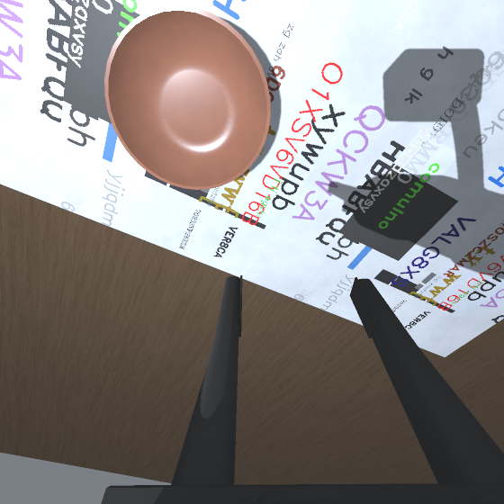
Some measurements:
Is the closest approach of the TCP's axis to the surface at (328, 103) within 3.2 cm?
no
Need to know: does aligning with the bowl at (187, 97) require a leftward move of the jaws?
yes
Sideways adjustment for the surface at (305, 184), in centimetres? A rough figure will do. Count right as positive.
4
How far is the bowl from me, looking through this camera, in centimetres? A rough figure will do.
26
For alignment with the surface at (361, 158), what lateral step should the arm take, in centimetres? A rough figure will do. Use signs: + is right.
10
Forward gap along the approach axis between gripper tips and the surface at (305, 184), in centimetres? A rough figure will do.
21
